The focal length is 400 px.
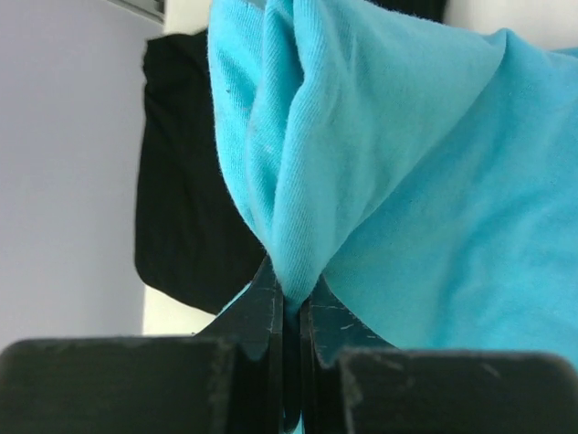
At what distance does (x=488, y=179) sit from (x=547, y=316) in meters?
0.07

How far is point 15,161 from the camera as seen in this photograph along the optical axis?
1.209ft

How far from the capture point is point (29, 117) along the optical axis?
371 millimetres

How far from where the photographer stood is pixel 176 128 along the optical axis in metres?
0.34

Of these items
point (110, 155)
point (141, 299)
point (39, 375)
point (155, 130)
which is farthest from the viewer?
point (141, 299)

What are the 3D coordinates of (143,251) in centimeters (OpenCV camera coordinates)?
(-13.1, 3.1, 35.7)

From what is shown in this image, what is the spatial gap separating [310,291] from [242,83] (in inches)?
2.58

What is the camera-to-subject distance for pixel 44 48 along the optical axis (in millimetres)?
374

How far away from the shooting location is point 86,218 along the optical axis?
425 millimetres

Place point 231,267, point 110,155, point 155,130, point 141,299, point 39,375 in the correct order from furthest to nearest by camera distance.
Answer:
point 141,299 → point 110,155 → point 155,130 → point 231,267 → point 39,375

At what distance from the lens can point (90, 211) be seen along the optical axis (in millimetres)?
428

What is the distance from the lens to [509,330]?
7.41 inches

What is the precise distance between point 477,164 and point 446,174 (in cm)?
1.7

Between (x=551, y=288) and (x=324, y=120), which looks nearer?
(x=324, y=120)

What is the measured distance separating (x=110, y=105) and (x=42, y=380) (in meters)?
0.45

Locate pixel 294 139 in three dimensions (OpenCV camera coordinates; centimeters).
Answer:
(0.1, -1.9, 9.9)

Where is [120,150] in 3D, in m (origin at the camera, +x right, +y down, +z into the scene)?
(-0.189, -0.075, 0.444)

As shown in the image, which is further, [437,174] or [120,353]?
[437,174]

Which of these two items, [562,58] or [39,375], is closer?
[39,375]

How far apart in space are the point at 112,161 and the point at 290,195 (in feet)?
1.30

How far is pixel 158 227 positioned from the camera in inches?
13.81

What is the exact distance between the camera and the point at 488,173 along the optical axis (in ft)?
0.63

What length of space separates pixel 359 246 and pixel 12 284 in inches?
14.32
